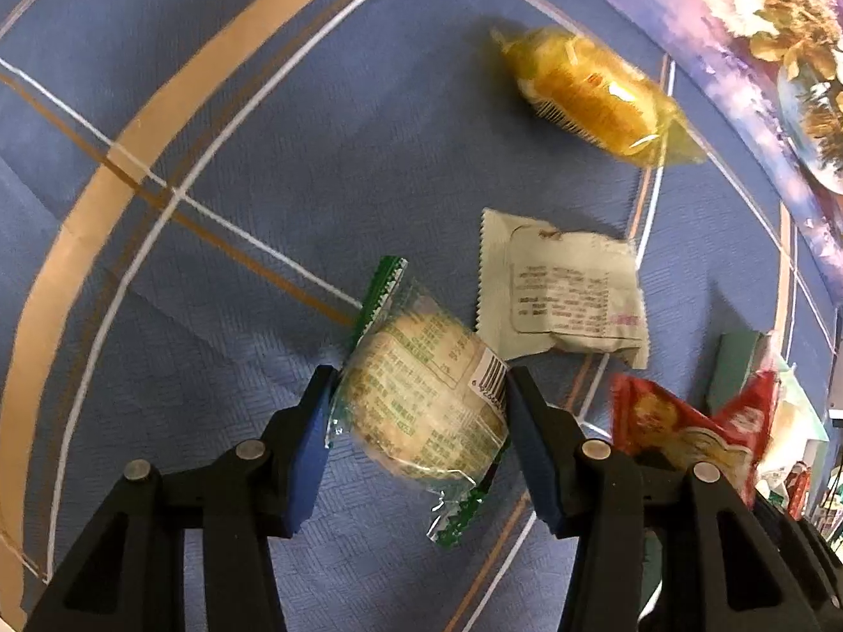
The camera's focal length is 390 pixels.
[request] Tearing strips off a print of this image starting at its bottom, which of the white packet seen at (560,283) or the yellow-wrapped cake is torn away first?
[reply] the white packet
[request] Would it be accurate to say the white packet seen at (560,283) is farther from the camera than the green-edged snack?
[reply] yes
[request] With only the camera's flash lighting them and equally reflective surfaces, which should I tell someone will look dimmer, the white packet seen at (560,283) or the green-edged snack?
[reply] the white packet
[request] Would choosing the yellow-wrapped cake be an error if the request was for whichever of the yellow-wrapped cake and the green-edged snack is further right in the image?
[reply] no
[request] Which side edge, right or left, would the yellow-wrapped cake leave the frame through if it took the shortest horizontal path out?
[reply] right
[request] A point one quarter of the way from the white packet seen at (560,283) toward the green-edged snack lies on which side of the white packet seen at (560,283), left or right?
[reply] left
